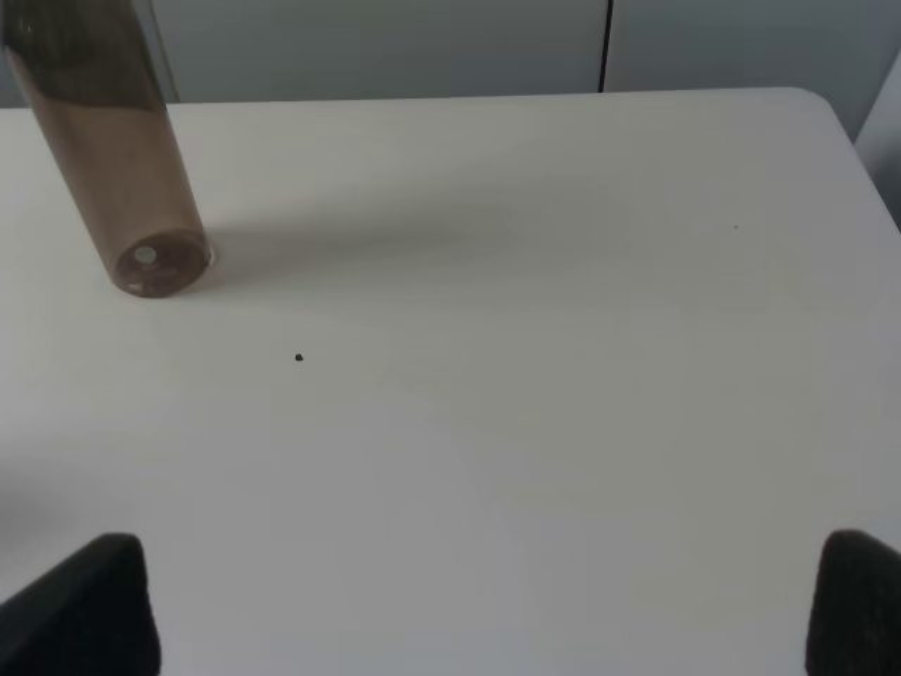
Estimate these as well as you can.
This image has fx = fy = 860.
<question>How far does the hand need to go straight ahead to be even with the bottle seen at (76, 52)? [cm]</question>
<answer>32.1 cm</answer>
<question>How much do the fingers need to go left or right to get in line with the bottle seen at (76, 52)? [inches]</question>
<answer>Left: 6.5 in</answer>
